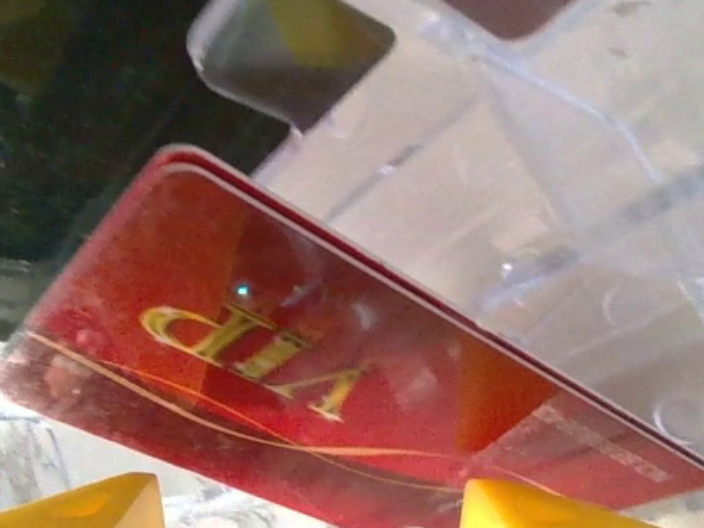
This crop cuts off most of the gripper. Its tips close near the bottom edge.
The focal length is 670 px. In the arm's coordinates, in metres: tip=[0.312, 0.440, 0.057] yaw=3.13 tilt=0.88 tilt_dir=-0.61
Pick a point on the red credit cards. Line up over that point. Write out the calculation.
Red credit cards: pixel (326, 348)
Where the gripper would land: (317, 508)
Gap right in the image ≈ 0.015 m
Gap up in the image ≈ 0.025 m
Image right, in the arm's axes = (cos(yaw), sin(yaw)) = (cos(3.13), sin(3.13)) = (-1.000, 0.012)
Image up, in the arm's axes = (-sin(yaw), cos(yaw)) = (-0.012, -1.000)
Move = gap right · image right + gap up · image up = 0.015 · (-1.000, 0.012) + 0.025 · (-0.012, -1.000) = (-0.015, -0.025) m
New position = tip + move = (0.312, 0.440) + (-0.015, -0.025) = (0.297, 0.415) m
Distance to move = √((-0.015)² + (-0.025)²) = 0.029 m
Lined up already (within 0.02 m)? 0.029 ≥ 0.02, so no
